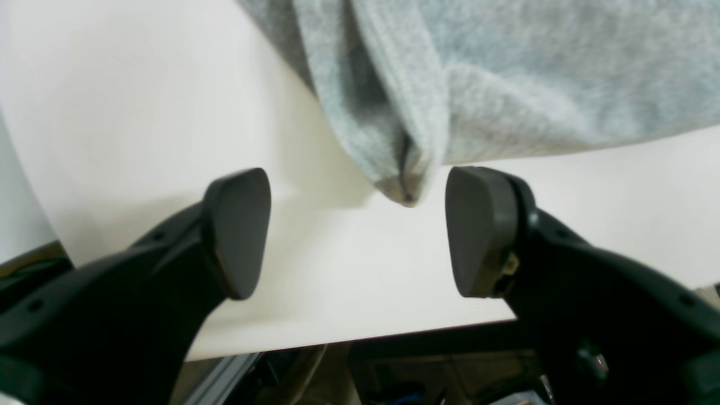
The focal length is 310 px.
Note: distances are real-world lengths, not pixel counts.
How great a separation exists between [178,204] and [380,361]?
0.499m

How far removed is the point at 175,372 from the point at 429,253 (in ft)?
0.488

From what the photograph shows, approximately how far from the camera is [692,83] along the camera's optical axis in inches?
5.26

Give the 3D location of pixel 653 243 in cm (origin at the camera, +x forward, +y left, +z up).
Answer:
(15.8, -15.1, -2.0)

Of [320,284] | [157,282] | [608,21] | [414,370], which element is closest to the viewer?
[157,282]

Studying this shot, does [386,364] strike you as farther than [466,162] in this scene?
Yes

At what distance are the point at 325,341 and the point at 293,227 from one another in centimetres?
9.5

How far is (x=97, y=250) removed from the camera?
29.0cm

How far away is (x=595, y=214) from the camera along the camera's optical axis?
0.533 ft

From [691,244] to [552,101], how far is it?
10.3 cm

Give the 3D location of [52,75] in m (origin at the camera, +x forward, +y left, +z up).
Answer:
(0.245, 0.258, 0.107)

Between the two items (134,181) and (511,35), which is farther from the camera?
(134,181)

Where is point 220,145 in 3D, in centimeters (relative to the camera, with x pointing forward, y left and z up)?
(21.1, 10.1, 4.1)

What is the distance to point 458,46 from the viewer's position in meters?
0.151

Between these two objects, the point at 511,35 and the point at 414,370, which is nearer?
the point at 511,35

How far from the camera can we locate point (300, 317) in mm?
237

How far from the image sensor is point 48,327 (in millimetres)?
47

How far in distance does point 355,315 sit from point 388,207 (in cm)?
8.6

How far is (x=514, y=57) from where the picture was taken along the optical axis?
0.148 metres

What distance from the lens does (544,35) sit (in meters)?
0.142

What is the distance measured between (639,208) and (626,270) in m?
0.135

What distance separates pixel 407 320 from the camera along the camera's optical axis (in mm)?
209

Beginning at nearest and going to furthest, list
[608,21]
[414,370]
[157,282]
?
1. [157,282]
2. [608,21]
3. [414,370]
